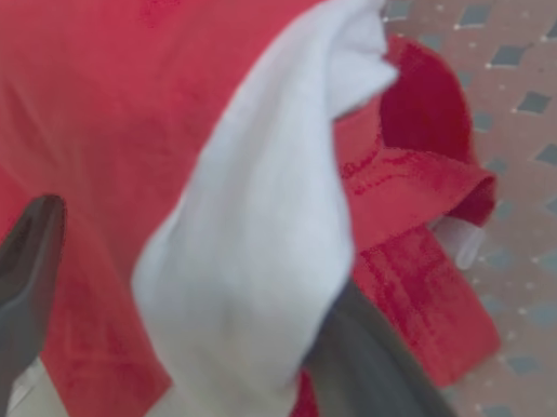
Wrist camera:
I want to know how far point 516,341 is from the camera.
129 millimeters
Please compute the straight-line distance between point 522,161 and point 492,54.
27 millimeters
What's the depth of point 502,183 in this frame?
141 millimeters
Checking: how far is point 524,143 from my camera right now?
135 millimeters
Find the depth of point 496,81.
135 millimeters
